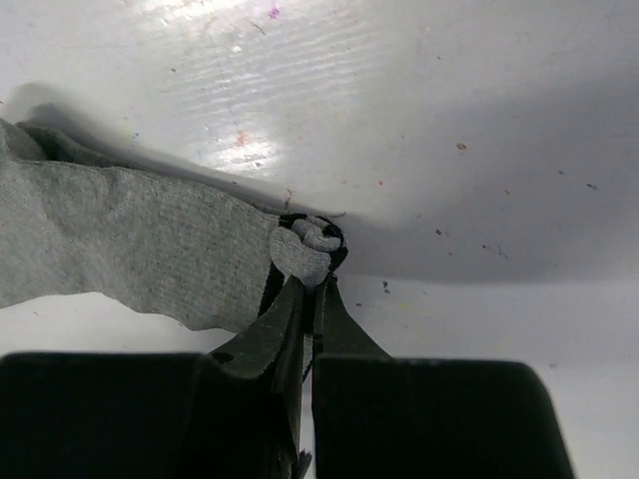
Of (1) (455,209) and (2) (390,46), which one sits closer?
(2) (390,46)

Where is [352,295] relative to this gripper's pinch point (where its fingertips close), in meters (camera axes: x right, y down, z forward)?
(0.016, 0.006, 0.016)

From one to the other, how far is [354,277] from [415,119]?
0.223ft

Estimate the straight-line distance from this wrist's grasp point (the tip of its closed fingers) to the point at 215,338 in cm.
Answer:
9.2

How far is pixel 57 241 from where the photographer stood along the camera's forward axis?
0.585 ft

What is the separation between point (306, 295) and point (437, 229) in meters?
0.05

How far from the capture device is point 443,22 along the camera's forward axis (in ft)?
0.34

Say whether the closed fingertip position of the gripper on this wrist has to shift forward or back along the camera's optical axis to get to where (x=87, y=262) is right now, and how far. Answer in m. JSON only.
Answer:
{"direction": "forward", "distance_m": 0.036}

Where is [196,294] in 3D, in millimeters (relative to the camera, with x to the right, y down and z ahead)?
(-60, 26, 179)

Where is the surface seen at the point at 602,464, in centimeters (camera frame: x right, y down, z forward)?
(13.1, 10.8, 18.4)

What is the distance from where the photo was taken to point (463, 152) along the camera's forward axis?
4.74 inches

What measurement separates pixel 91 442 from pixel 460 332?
15.2cm

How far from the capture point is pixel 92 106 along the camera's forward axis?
0.14 meters

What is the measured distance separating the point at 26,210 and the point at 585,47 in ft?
0.69

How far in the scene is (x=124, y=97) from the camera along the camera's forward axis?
140 mm

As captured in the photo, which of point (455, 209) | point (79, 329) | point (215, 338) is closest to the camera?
point (455, 209)

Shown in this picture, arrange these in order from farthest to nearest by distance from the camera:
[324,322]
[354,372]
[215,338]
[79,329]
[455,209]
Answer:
[79,329] > [215,338] > [455,209] > [324,322] > [354,372]

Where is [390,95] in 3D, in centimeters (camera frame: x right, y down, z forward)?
(1.9, -4.2, 11.7)

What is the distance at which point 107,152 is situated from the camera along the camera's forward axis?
0.16 metres

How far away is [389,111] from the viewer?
0.391 ft

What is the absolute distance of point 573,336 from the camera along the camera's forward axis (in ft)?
0.49

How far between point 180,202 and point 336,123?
7.2 centimetres

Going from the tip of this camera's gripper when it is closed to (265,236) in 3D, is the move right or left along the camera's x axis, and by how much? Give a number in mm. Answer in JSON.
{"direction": "left", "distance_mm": 19}

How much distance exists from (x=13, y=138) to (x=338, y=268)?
0.447ft

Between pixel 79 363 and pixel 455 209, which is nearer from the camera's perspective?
pixel 79 363

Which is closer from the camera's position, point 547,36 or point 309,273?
point 547,36

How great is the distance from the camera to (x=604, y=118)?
0.346ft
